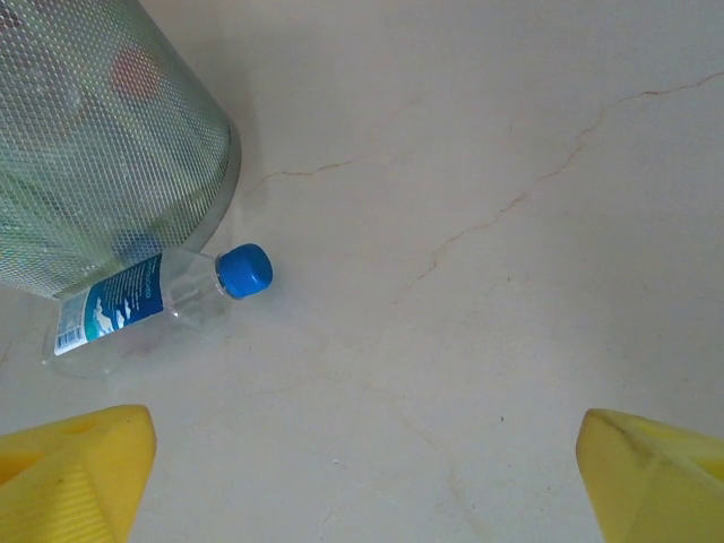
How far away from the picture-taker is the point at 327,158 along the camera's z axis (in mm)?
332

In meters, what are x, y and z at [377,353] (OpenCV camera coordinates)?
(0.010, 0.047, 0.254)

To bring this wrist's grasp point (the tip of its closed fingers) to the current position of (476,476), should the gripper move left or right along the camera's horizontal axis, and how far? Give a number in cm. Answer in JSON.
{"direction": "right", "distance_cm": 5.4}

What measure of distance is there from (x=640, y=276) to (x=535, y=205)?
0.067m

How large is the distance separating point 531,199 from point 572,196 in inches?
0.87

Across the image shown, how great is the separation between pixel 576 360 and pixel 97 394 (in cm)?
31.9

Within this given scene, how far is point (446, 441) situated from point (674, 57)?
10.15 inches

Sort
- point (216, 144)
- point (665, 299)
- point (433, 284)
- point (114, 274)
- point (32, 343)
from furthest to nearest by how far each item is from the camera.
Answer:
1. point (32, 343)
2. point (216, 144)
3. point (114, 274)
4. point (433, 284)
5. point (665, 299)

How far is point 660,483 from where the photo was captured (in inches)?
2.75

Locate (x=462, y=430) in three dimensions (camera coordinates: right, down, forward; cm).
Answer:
(5.1, 7.9, 22.1)

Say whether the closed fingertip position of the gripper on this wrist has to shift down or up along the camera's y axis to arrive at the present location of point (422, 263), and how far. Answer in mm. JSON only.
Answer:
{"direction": "up", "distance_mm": 39}

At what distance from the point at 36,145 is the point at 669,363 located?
33.7 centimetres

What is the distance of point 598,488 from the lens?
8.7 cm

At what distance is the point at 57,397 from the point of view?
0.336 metres

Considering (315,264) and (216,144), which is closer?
(315,264)

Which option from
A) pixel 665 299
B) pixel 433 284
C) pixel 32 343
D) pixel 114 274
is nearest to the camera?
pixel 665 299

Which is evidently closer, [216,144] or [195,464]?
[195,464]

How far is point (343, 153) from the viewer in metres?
0.329

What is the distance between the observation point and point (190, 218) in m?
0.329

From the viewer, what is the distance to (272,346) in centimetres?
28.3

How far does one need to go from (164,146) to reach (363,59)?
0.176 metres

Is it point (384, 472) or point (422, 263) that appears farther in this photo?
point (422, 263)

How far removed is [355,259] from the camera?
11.25 inches

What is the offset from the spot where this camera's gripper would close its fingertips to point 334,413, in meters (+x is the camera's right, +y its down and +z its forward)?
(-0.016, 0.046, 0.156)

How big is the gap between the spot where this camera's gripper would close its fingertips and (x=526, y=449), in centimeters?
14.5

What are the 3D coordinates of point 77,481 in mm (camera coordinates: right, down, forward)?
(-46, 34, 71)

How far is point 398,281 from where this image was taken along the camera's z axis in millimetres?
268
